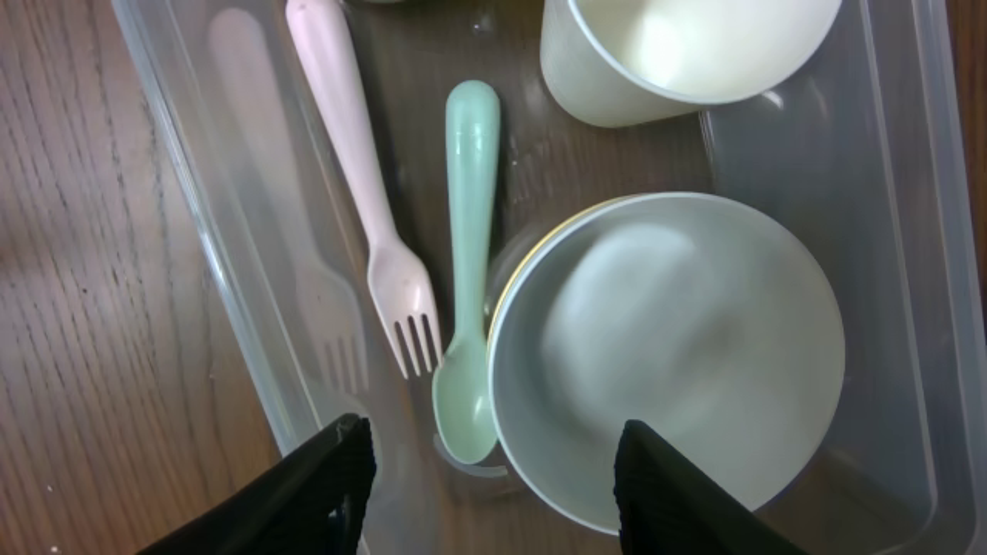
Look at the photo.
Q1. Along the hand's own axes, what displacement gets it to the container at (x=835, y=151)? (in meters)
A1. right 0.157m, up 0.029m and forward 0.159m

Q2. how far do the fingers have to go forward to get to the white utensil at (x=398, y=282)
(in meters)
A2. 0.122m

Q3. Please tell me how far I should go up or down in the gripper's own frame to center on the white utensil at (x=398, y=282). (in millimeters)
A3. down 21mm

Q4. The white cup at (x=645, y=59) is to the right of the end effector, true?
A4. yes

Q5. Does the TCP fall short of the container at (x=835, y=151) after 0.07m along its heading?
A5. yes

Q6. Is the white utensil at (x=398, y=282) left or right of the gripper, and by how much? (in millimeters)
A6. left 39mm

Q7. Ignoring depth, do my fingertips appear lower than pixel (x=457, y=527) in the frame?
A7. no

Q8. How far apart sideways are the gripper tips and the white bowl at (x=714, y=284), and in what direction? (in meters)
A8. right 0.082m

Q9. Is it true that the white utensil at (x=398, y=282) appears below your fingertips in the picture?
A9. no

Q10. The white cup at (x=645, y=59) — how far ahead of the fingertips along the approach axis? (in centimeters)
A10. 16.0cm

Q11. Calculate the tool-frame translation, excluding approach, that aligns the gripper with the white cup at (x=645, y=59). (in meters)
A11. right 0.066m and up 0.067m

